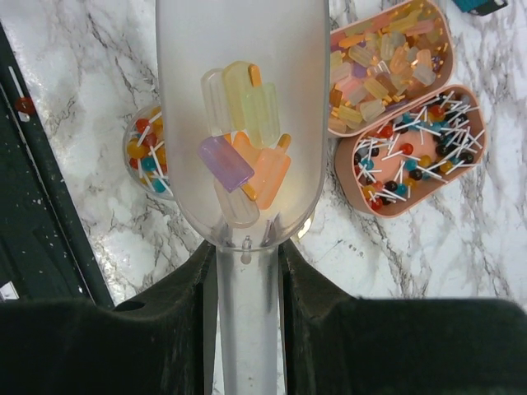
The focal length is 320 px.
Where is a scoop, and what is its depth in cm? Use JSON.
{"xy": [277, 36], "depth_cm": 10.2}
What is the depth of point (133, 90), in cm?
29.7
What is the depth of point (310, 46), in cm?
10.1
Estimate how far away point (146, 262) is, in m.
0.315
